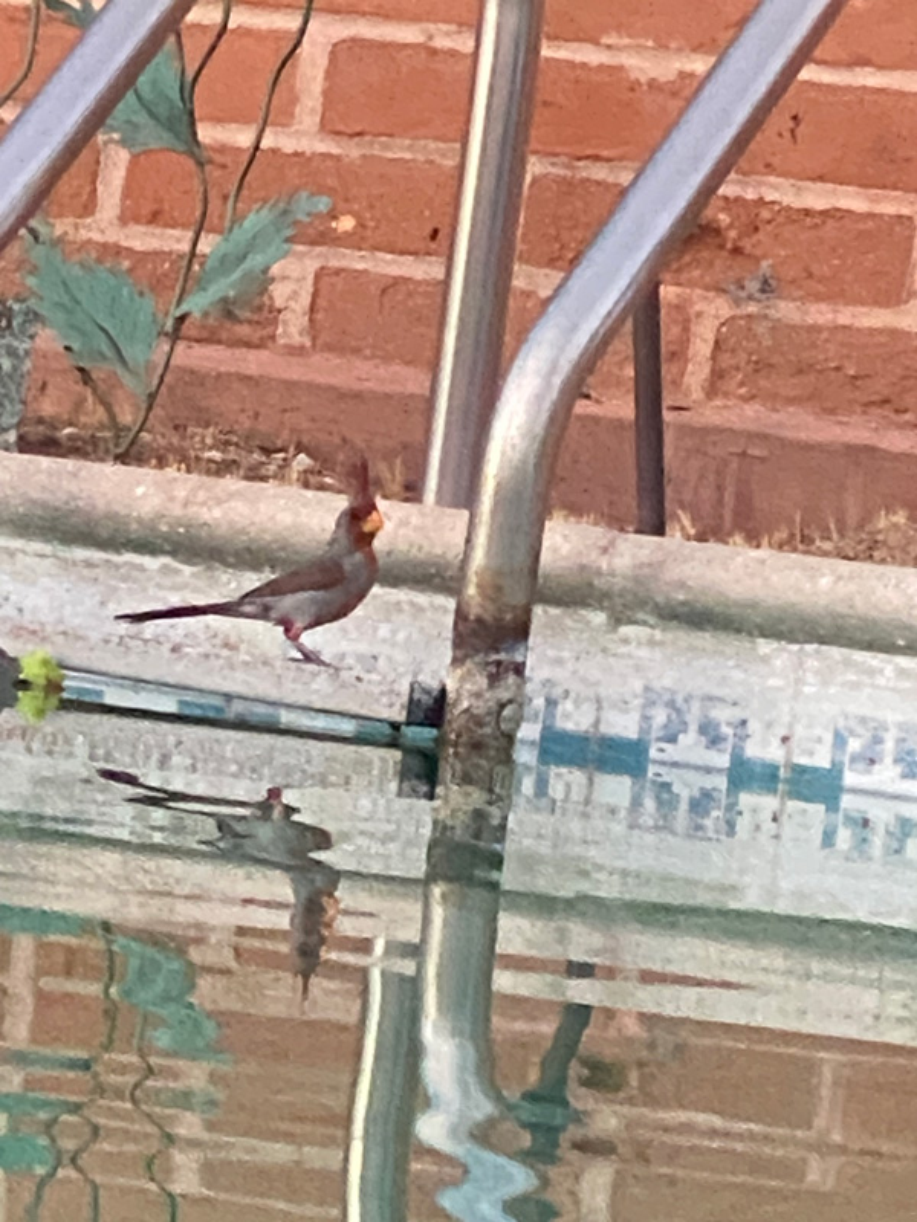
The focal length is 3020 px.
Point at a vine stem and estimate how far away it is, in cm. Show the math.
Pixel: (193, 243)
Edges: (124, 454), (225, 0)
Span in pixels = √((225 - 124)² + (454 - 0)²) = 465 px
True span ≈ 36.4 cm
Distance = focal length × true span / span in pixels = 3020 × 36.4 / 465 = 236.4 cm
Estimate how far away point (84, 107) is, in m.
1.876
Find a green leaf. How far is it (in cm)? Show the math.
Pixel: (93, 310)
Edges: (26, 235), (147, 365)
Span in pixels = √((147 - 26)² + (365 - 235)²) = 178 px
True span ≈ 13.7 cm
Distance = focal length × true span / span in pixels = 3020 × 13.7 / 178 = 232.4 cm
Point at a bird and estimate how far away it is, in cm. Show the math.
Pixel: (307, 582)
Edges: (127, 622), (381, 527)
Span in pixels = √((381 - 127)² + (622 - 527)²) = 271 px
True span ≈ 17.9 cm
Distance = focal length × true span / span in pixels = 3020 × 17.9 / 271 = 199.5 cm
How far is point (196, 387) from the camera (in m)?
2.654
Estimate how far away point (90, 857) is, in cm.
171.4
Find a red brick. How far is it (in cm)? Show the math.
Pixel: (442, 89)
Edges: (326, 86), (677, 113)
Span in pixels = √((677 - 326)² + (113 - 86)²) = 352 px
True span ≈ 30.4 cm
Distance = focal length × true span / span in pixels = 3020 × 30.4 / 352 = 260.8 cm
